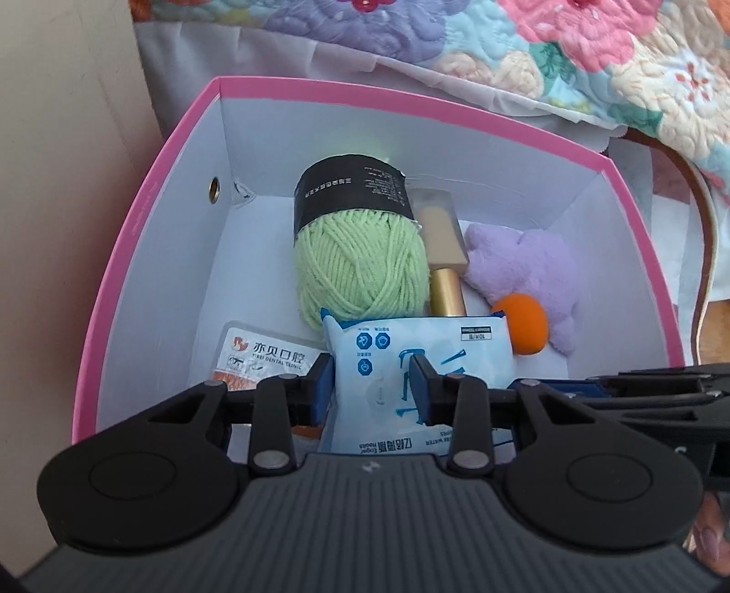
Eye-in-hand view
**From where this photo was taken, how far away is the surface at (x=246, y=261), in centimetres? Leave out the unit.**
23

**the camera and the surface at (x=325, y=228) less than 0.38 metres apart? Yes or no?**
yes

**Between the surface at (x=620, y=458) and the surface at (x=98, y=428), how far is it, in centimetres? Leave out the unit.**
15

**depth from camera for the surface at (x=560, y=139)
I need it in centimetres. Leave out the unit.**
19

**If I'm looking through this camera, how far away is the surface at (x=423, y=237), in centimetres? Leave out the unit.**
23

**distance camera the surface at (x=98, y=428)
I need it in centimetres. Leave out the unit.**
8

